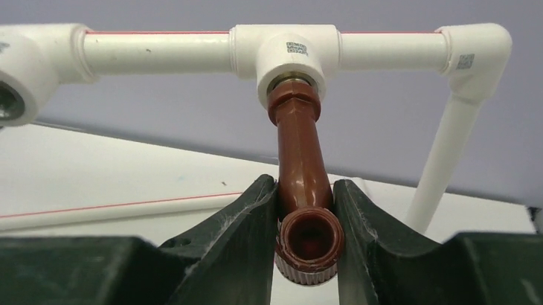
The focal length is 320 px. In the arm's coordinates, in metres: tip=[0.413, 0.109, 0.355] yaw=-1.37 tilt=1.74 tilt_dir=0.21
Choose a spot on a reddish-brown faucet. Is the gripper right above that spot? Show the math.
Reddish-brown faucet: at (309, 248)
Going straight down, the gripper lands at: (306, 185)
Error right in the image ≈ 0.001 m
Error up in the image ≈ -0.042 m
Image right, in the arm's axes = (cos(yaw), sin(yaw)) = (cos(-1.37), sin(-1.37)) = (0.199, -0.980)
Image up, in the arm's axes = (-sin(yaw), cos(yaw)) = (0.980, 0.199)
Move = error right * image right + error up * image up = 0.001 * (0.199, -0.980) + (-0.042) * (0.980, 0.199) = (-0.041, -0.009) m
New position = tip + move = (0.413, 0.109) + (-0.041, -0.009) = (0.372, 0.100) m
Distance to move = sqrt((-0.041)^2 + (-0.009)^2) = 0.042 m
Lined up (within 0.02 m)? 0.042 >= 0.02, so no
